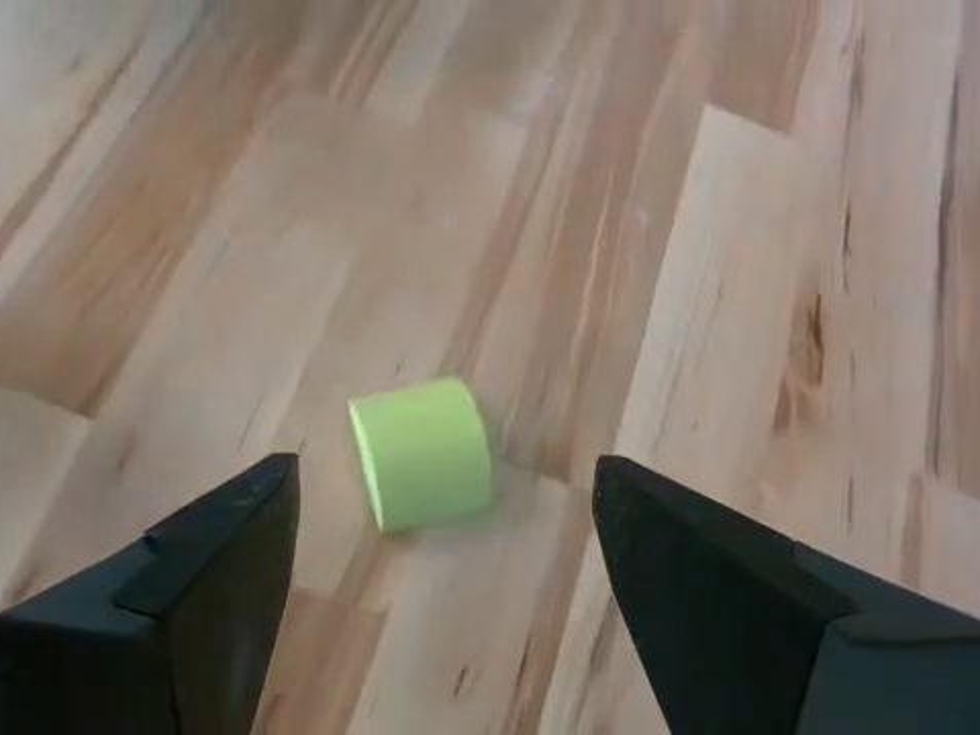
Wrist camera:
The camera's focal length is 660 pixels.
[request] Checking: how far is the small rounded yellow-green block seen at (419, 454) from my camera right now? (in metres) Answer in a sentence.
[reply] The small rounded yellow-green block seen at (419, 454) sits 0.160 metres from the camera.
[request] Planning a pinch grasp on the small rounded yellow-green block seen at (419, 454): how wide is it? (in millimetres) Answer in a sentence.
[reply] A grasp on the small rounded yellow-green block seen at (419, 454) requires a jaw opening of about 32 millimetres.
